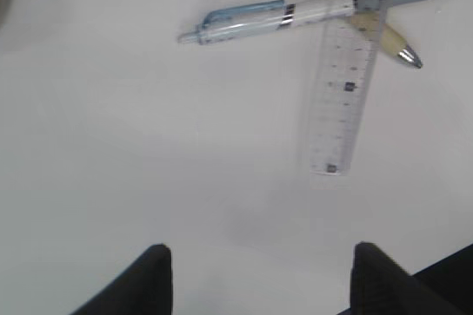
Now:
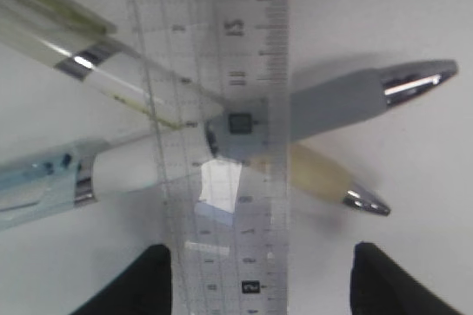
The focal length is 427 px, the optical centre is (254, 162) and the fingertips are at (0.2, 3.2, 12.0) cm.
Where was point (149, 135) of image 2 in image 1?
out of view
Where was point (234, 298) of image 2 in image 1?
[338, 94]
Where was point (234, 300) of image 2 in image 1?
[338, 95]
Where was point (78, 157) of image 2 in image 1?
[286, 4]
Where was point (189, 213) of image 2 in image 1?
[333, 36]
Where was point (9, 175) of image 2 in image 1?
[250, 8]
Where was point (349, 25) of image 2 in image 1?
out of view
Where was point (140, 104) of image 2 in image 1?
out of view
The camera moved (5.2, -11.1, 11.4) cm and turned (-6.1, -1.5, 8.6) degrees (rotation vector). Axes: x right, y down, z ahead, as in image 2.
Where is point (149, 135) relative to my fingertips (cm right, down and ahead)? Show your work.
In image 1: out of view, so can't triangulate
Estimated depth ≈ 10.8 cm
Right of the camera = (x - centre x) × depth / focal length = (149 - 254) × 10.8 / 427 = -2.7 cm
Down from the camera = (y - centre y) × depth / focal length = (135 - 162) × 10.8 / 427 = -0.7 cm
From the fingertips = (right, down, depth) - fingertips = (-2.7, -0.7, 10.8) - (0.2, 3.2, 12.0) = (-2.9, -3.9, -1.2) cm
Between the fingers? no
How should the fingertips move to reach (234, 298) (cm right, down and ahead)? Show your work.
In image 1: (338, 94)
Lens distortion: small
Corrected for the turn = (338, 94) rotated by (6.1, 1.5, -8.6) degrees = (337, 33)
Parallax in y = 33 - 298 = -265 px
Pixels from centre = 33 - 162 = -129 px
Depth = (focal length × move down - pixels from centre × move ahead) / parallax = (427 × (-11.1) - (-129) × 11.4) / (-265) = (-4739.7 - (-1470.6)) / (-265) = -3269.1 / (-265) = 12.3 cm
Right of the camera = (x - centre x) × depth / focal length = (234 - 254) × 12.3 / 427 = -0.6 cm
Down from the camera = (y - centre y) × depth / focal length = (298 - 162) × 12.3 / 427 = 3.9 cm
From the fingertips = (right, down, depth) - fingertips = (-0.6, 3.9, 12.3) - (0.2, 3.2, 12.0) = (-0.8, 0.7, 0.3) cm
Between the fingers? yes
